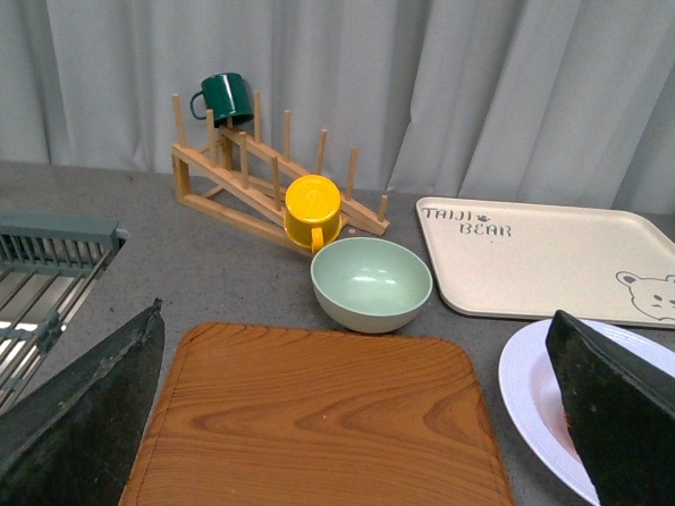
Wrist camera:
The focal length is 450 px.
Prompt: From the wrist cam's point of view, where is the wooden board seen at [313, 414] relative to the gripper's aim, horizontally and vertically?
Response: left: 0.008 m and down: 0.275 m

Prompt: Is the wooden board seen at [313, 414] beyond where the jaws end up after a 0.1 m advance along their pointing direction? (yes/no)
Response: yes

